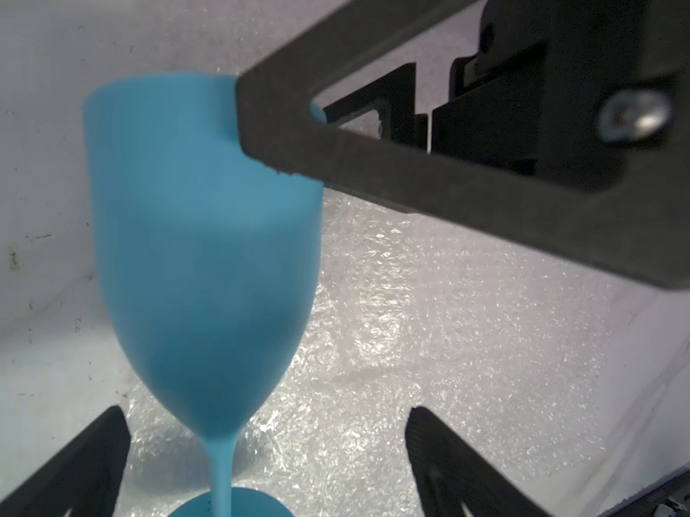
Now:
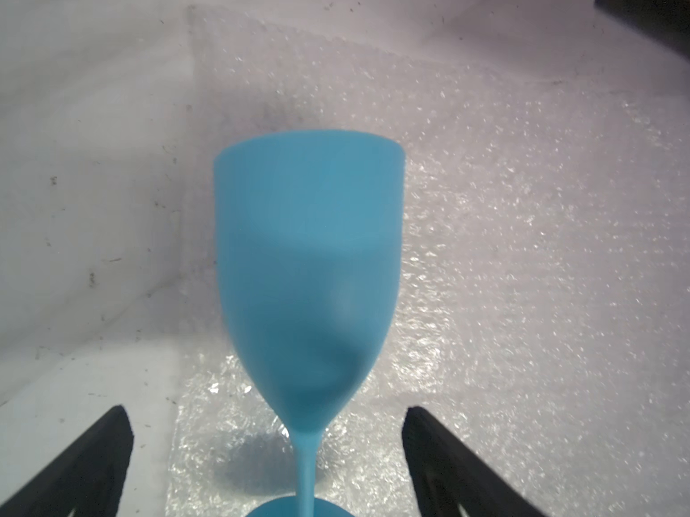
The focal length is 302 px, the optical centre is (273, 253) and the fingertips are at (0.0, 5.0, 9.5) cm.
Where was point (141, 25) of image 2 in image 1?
out of view
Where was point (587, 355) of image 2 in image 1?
[522, 323]
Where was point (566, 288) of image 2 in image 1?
[510, 263]
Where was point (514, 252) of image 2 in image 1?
[470, 229]
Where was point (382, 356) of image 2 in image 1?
[343, 335]
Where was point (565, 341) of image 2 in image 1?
[505, 312]
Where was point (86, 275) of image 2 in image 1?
[5, 255]
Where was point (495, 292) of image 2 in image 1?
[451, 268]
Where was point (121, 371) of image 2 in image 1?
[59, 366]
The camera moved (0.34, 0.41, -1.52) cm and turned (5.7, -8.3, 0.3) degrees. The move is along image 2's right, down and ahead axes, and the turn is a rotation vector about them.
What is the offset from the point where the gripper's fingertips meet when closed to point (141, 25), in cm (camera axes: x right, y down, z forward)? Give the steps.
Same point in image 1: out of view, so can't triangulate
Depth ≈ 17.0 cm
Right of the camera ≈ -7.5 cm
Down from the camera ≈ -12.1 cm
From the fingertips = (right, down, depth) - fingertips = (-7.5, -12.1, 17.0) - (0.0, 5.0, 9.5) = (-7.5, -17.1, 7.5) cm
Is that point where the fingertips would close? no
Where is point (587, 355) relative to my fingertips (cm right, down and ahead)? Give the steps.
Same point in image 1: (522, 323)
Lens distortion: small
Corrected for the turn = (522, 323) rotated by (-5.7, 8.3, -0.3) degrees = (617, 367)
Parallax in x = 617 - 587 = 30 px
Pixels from centre = 617 - 273 = 344 px
Depth = (focal length × move right - pixels from centre × move ahead) / parallax = (302 × 0.34 - 344 × (-1.52)) / 30 = (102.68 - (-522.88)) / 30 = 625.56 / 30 = 20.9 cm
Right of the camera ≈ 21.9 cm
Down from the camera ≈ 6.7 cm
From the fingertips = (right, down, depth) - fingertips = (21.9, 6.7, 20.9) - (0.0, 5.0, 9.5) = (21.9, 1.7, 11.4) cm
Is that point where the fingertips would close? no
